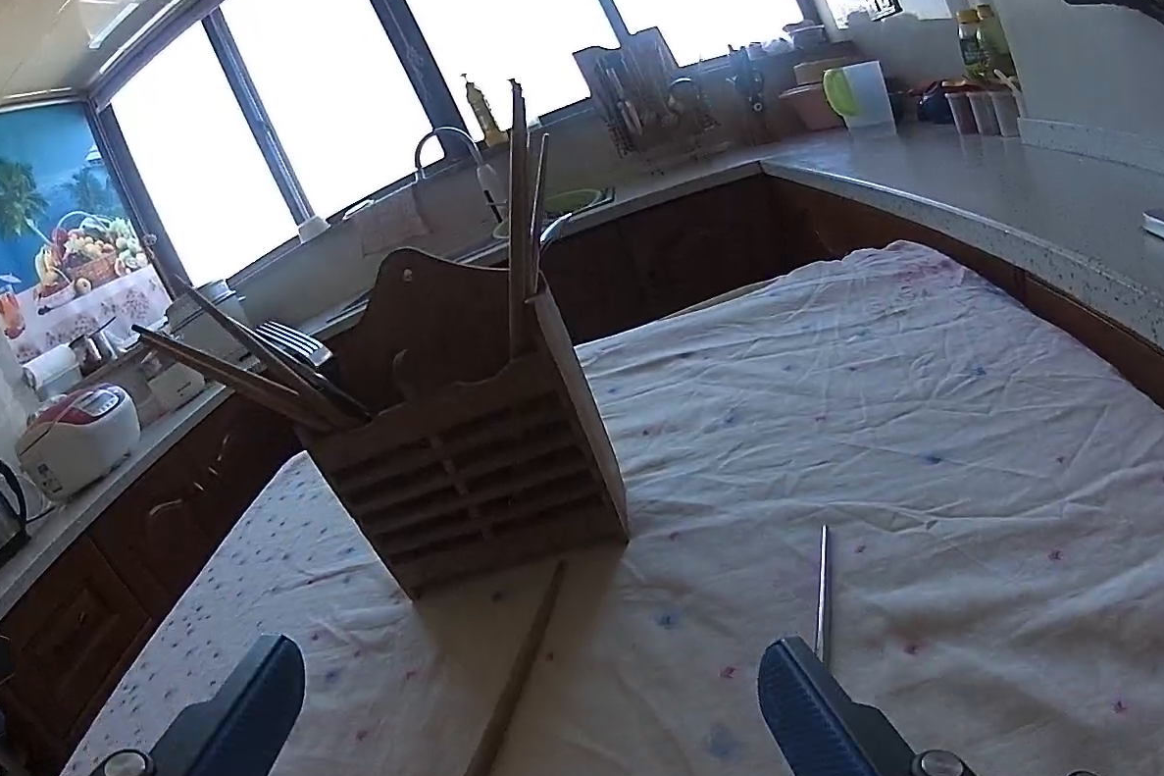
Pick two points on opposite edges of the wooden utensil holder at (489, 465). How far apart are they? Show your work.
Real span ≈ 19.1 cm
Edges: (387, 257), (503, 567)
Apparent span = sqrt((503 - 387)^2 + (567 - 257)^2) = 331 px
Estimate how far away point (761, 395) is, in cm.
39.1
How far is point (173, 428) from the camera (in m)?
1.290
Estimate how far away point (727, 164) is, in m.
1.193
